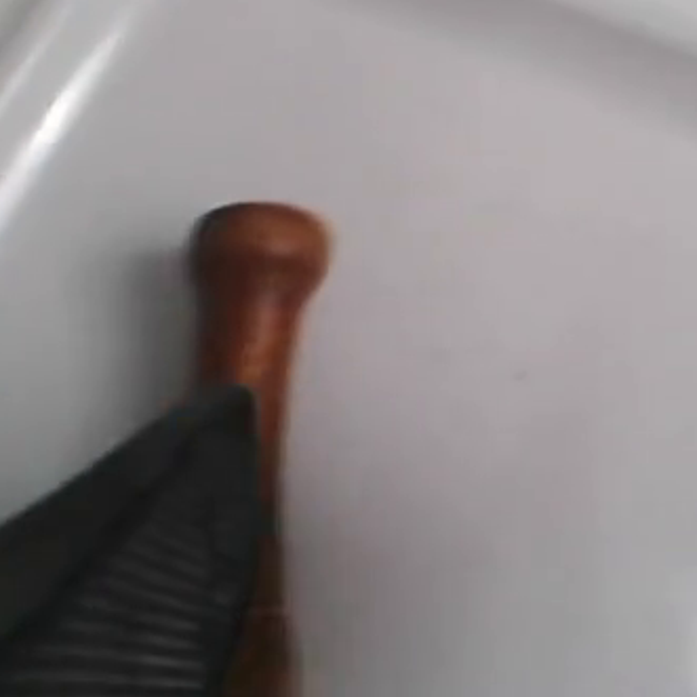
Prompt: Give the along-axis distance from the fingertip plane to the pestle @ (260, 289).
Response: 6.4 centimetres

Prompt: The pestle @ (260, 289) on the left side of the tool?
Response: yes

